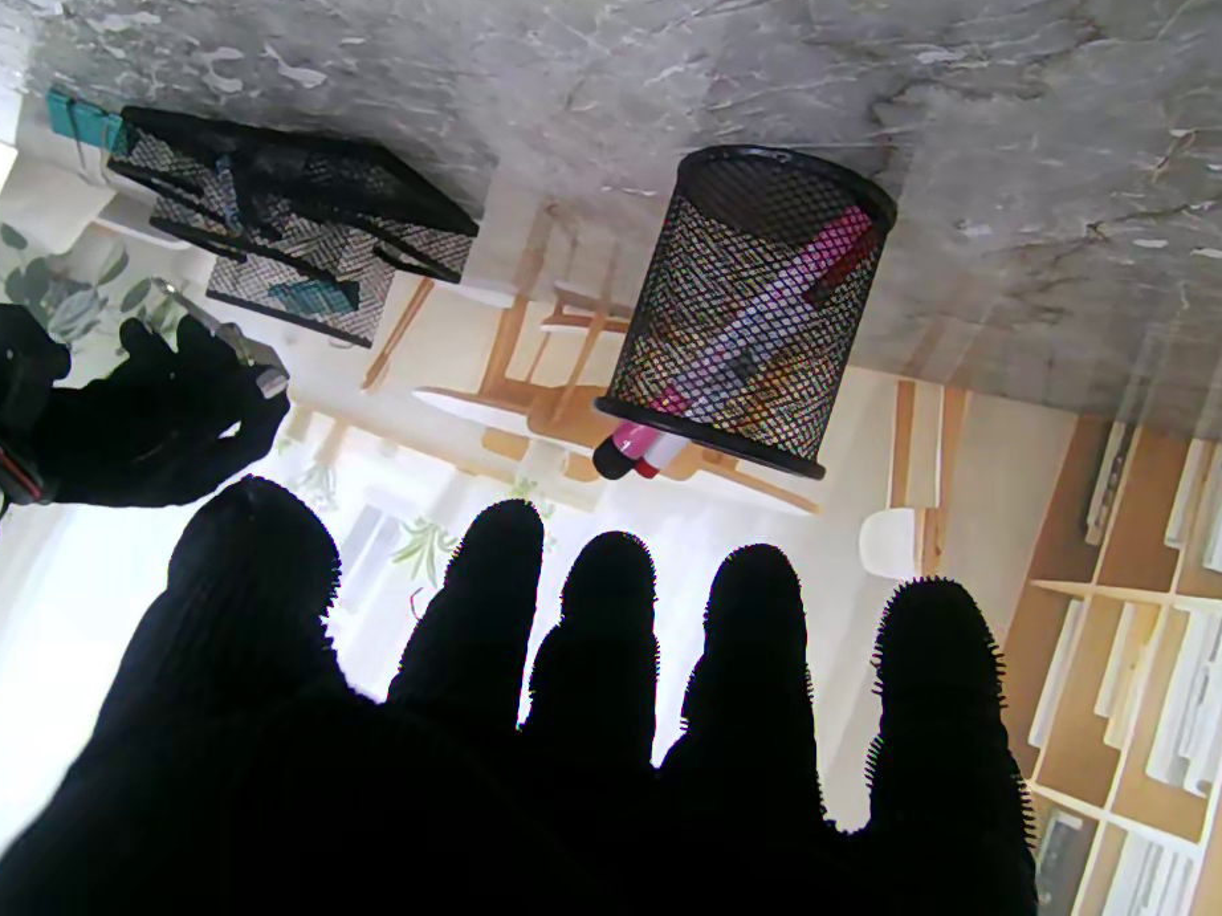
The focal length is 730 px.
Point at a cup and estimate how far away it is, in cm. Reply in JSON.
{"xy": [744, 310], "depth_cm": 25.3}
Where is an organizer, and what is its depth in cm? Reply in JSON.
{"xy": [292, 222], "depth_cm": 42.6}
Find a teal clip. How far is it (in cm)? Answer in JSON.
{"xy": [78, 119], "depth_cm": 47.6}
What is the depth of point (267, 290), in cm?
44.8
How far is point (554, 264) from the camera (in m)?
0.515
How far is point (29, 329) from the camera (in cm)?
32.0
